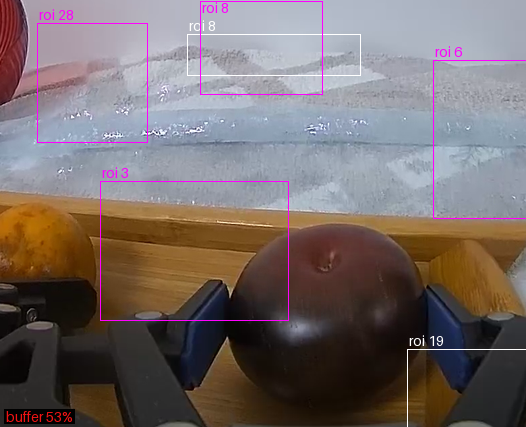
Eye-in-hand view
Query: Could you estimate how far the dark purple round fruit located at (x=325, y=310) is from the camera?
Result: From the lens, the dark purple round fruit located at (x=325, y=310) is about 4.7 inches away.
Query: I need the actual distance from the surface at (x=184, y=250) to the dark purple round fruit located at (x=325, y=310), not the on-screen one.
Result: A straight line from the surface at (x=184, y=250) to the dark purple round fruit located at (x=325, y=310) would be 5.0 inches long.
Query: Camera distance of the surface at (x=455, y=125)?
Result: The estimated depth of the surface at (x=455, y=125) from the camera is 12.1 inches.
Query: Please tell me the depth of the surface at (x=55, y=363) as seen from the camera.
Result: The camera is separated from the surface at (x=55, y=363) by 3.1 inches.
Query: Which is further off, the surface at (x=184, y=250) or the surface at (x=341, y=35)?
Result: Between the surface at (x=184, y=250) and the surface at (x=341, y=35), the one lying at greater depth is the surface at (x=341, y=35).
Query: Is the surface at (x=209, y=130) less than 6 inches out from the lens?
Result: No.
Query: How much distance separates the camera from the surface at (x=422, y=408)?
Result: The surface at (x=422, y=408) sits 6.0 inches from the camera.
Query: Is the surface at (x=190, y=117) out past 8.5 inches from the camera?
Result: Yes.
